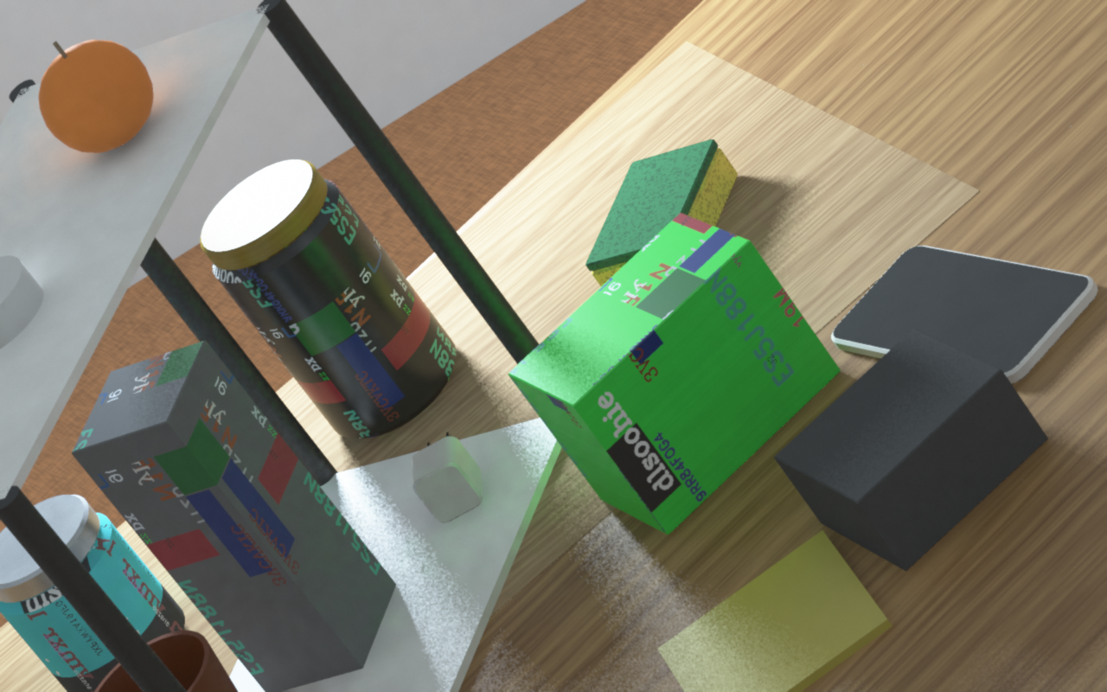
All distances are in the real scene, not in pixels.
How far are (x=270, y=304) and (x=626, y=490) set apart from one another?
0.302 metres

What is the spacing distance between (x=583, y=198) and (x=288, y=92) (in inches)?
92.50

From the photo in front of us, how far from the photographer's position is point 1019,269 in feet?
8.421

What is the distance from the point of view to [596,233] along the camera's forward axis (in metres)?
2.872

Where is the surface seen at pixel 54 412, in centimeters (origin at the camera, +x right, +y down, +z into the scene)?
(-24.3, 3.2, 235.9)

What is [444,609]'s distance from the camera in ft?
8.643

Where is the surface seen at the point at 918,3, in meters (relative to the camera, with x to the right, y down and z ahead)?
(0.216, -0.202, 2.866)

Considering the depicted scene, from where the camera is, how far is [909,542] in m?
2.424

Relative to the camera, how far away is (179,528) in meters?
2.597

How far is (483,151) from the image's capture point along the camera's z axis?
509.6 centimetres

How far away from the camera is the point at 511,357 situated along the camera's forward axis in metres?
2.816

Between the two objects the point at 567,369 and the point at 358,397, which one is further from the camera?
the point at 358,397

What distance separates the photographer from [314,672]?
2.646 meters

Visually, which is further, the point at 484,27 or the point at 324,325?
the point at 484,27

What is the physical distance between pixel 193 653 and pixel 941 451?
1.396ft

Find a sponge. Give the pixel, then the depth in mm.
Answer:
[659,200], 2795 mm

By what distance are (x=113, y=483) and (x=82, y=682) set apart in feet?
0.685

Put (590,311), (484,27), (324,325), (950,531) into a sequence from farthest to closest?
(484,27) → (324,325) → (590,311) → (950,531)
